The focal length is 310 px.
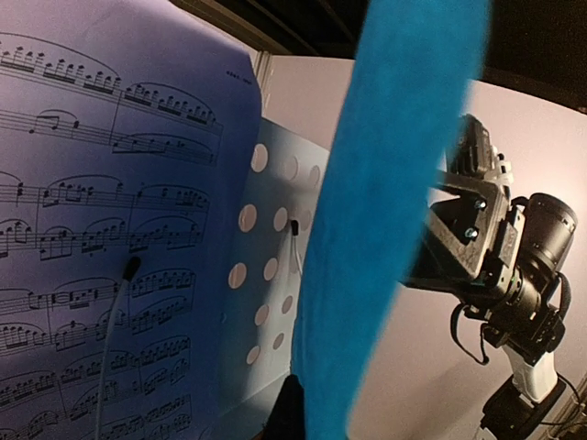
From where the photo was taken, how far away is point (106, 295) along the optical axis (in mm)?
126

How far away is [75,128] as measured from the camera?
96mm

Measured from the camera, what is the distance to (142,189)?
131 millimetres

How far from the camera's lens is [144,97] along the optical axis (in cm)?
11.8

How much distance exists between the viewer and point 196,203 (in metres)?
0.16

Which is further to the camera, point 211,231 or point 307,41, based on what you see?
point 307,41

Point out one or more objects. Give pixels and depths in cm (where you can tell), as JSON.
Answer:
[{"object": "cyan page", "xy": [386, 230]}, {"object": "lilac page", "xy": [100, 230], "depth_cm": 11.7}]

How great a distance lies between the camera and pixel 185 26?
0.12 metres

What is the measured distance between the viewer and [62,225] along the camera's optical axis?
3.97 inches

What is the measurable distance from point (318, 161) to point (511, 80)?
10.033ft

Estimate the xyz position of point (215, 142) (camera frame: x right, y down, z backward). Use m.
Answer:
(-0.048, -0.048, -0.162)

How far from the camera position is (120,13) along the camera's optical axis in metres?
0.09

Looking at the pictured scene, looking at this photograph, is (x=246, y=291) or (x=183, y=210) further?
(x=246, y=291)

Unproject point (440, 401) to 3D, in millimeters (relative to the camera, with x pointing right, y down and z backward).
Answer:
(339, 419, -621)

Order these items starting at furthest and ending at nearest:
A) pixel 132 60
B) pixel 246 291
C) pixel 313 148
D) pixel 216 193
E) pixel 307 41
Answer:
pixel 307 41 > pixel 313 148 > pixel 246 291 > pixel 216 193 > pixel 132 60

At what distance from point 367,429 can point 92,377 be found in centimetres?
82.0

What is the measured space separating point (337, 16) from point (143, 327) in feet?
9.89

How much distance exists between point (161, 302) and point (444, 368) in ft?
2.22
